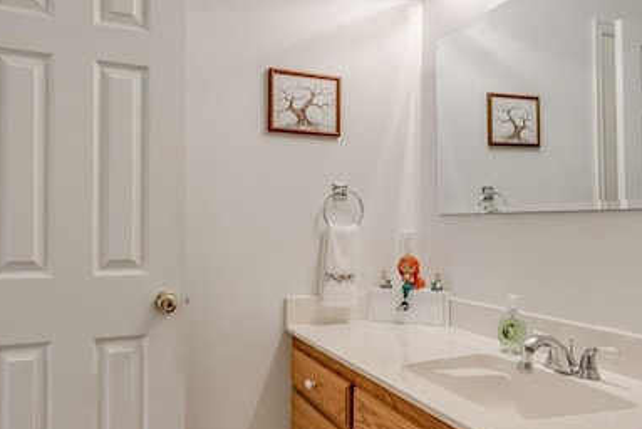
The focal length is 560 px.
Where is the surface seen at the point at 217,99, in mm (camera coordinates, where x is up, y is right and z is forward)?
(405, -364, 2005)

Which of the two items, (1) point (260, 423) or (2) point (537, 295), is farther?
(1) point (260, 423)

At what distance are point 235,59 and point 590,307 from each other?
1427 millimetres

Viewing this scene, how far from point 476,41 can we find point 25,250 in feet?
5.14

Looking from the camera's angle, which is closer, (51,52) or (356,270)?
(51,52)

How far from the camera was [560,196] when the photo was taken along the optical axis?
1.59 meters

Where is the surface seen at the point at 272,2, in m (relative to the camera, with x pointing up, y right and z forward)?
(0.78, -0.18, 2.09)

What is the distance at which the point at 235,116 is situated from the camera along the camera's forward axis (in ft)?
6.65

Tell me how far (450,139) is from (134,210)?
1.14 m

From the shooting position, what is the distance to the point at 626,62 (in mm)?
1401

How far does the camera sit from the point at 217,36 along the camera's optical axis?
2.02 meters

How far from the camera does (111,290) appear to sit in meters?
1.65

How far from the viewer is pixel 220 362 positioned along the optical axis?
200cm

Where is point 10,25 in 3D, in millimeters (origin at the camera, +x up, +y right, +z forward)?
(509, -835, 1569)

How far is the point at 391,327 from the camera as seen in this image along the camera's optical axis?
6.67 feet

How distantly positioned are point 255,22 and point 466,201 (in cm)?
101

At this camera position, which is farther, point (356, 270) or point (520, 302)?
point (356, 270)

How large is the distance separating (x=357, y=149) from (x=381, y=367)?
98 centimetres

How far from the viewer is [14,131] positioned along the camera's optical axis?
157 centimetres

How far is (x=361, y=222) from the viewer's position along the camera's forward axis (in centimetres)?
220

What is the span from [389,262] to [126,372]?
105 centimetres
